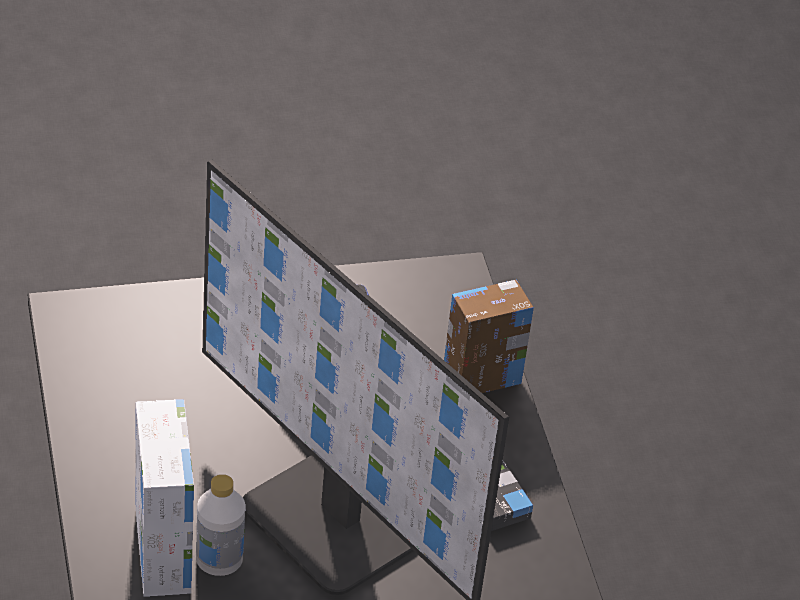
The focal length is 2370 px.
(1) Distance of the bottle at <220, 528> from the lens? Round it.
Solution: Looks like 3.2 metres.
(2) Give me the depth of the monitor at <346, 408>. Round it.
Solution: Its depth is about 3.1 metres.
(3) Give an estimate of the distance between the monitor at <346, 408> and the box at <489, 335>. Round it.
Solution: It's about 0.4 metres.
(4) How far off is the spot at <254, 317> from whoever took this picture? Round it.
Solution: Maybe 3.2 metres.
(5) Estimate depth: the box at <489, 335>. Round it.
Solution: 3.4 metres.
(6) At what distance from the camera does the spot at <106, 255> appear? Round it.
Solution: About 4.8 metres from the camera.
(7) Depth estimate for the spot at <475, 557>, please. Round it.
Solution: Approximately 3.0 metres.
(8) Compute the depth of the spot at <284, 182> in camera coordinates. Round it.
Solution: The camera is 5.0 metres from the spot at <284, 182>.
